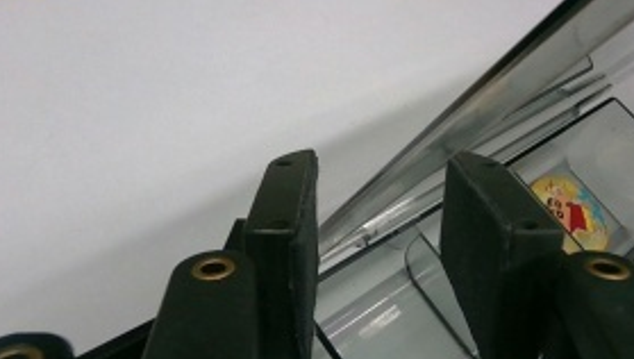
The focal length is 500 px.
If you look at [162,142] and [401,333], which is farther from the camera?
[162,142]

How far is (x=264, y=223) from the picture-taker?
0.269 ft

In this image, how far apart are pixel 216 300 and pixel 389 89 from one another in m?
0.20

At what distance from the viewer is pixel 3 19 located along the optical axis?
0.23 meters

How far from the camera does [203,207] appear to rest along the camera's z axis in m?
0.20

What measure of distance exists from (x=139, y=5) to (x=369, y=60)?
116mm

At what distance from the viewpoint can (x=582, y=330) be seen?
6.3cm

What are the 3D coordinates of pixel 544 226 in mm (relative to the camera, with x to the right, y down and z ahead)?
(36, 7, 76)

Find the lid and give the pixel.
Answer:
(569, 46)

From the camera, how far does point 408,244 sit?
0.19 m

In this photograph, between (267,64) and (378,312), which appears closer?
(378,312)

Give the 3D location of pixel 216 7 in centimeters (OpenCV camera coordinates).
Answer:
(-5.0, -8.7, 26.1)

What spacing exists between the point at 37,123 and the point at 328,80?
5.05 inches

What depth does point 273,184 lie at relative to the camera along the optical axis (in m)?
0.10

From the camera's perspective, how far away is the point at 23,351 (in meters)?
0.06

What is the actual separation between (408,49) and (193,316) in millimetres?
240

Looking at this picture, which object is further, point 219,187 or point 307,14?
point 307,14

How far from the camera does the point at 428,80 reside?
26.6 cm
